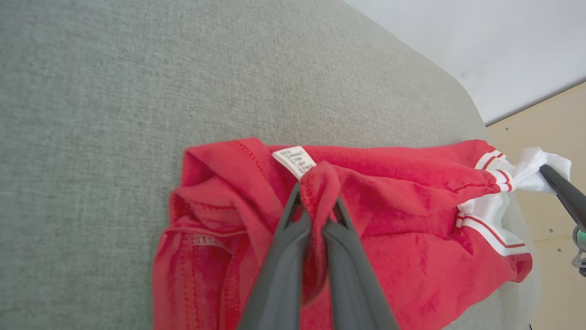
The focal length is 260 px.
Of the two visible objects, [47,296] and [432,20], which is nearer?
[47,296]

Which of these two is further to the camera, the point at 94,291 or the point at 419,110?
the point at 419,110

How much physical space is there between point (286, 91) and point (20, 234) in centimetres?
14.9

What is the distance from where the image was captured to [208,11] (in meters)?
0.172

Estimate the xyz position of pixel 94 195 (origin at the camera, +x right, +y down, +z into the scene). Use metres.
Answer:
(-0.077, 0.012, 0.105)

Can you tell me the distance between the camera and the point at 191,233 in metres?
0.112

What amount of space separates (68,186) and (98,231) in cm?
2.1

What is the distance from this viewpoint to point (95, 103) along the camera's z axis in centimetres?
11.5

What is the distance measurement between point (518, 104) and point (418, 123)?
1209 mm

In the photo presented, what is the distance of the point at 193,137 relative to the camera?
13.4cm

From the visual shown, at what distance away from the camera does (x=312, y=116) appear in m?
0.190

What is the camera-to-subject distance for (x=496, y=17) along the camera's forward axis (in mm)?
671

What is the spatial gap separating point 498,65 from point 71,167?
1.168 metres

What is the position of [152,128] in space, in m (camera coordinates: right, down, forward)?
(-0.065, -0.017, 0.125)

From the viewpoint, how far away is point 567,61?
848 mm

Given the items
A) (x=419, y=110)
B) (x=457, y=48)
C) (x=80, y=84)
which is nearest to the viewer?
(x=80, y=84)

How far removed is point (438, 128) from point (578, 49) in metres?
1.009

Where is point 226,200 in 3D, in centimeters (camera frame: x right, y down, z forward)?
(-2.6, 1.4, 10.8)

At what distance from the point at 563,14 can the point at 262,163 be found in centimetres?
106.5

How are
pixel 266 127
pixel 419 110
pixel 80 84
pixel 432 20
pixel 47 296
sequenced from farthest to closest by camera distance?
pixel 432 20 → pixel 419 110 → pixel 266 127 → pixel 80 84 → pixel 47 296

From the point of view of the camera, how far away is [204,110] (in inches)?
5.62

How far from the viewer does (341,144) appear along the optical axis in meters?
0.198

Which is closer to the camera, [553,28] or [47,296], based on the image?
[47,296]
